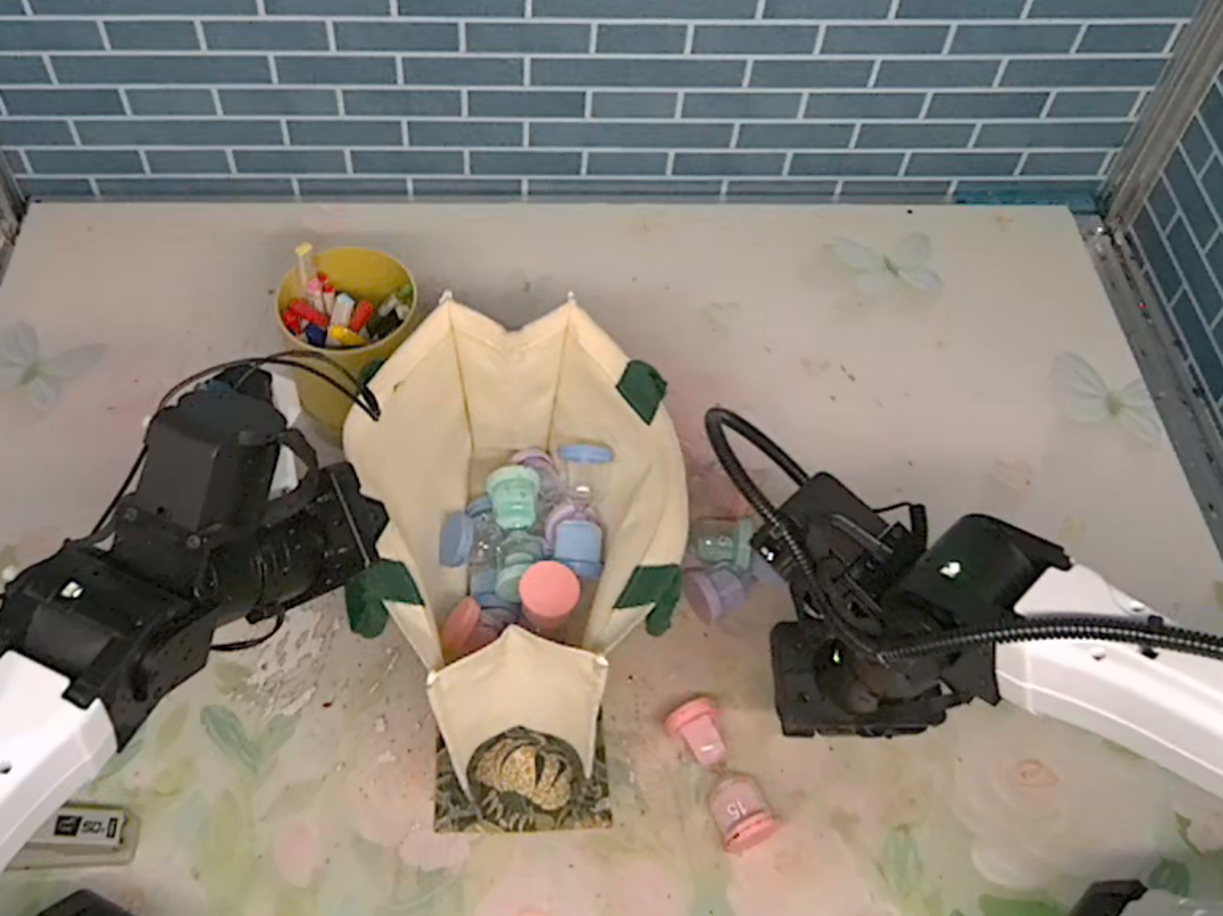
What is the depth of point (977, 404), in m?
1.09
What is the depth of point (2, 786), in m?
0.47
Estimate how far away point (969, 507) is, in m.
1.01
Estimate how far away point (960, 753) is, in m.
0.88
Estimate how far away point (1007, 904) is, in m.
0.81
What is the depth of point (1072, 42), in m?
1.12
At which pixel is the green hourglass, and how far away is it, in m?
(513, 488), 0.928 m
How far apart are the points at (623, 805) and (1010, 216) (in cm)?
75.7
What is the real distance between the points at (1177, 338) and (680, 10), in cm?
60.9
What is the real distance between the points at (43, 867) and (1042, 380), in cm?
92.8
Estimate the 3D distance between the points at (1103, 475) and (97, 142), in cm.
102.2
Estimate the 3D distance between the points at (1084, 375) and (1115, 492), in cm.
12.4
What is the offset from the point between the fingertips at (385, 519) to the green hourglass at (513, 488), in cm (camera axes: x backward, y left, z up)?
-14.8, -8.5, -0.2
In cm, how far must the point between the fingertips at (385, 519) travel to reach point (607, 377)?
19.6
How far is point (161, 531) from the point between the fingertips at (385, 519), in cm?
22.5
